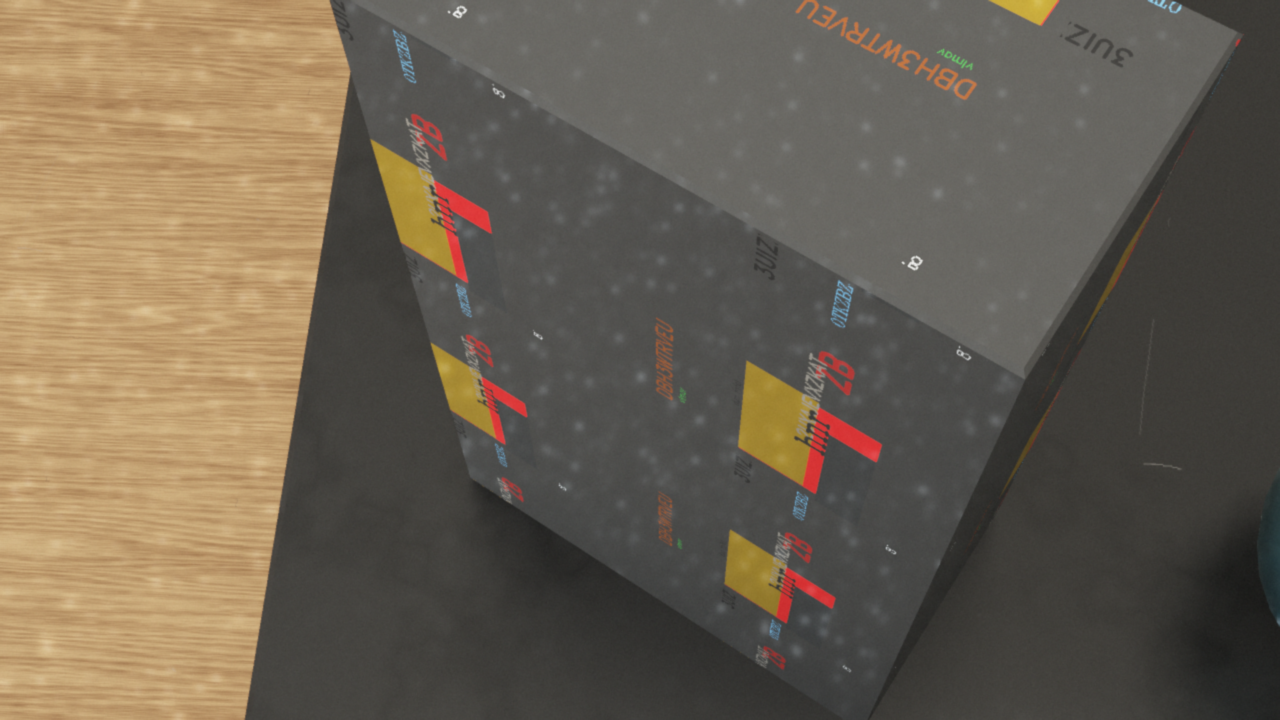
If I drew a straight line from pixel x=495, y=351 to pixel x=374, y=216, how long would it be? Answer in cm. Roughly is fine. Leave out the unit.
12
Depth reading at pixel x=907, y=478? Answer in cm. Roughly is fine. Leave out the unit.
22
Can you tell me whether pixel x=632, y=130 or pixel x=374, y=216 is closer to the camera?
pixel x=632, y=130
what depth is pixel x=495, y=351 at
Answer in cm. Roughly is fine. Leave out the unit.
28
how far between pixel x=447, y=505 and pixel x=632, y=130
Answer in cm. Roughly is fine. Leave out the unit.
18
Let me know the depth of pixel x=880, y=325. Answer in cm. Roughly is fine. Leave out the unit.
19
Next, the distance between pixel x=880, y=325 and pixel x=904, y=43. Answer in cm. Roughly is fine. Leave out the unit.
4
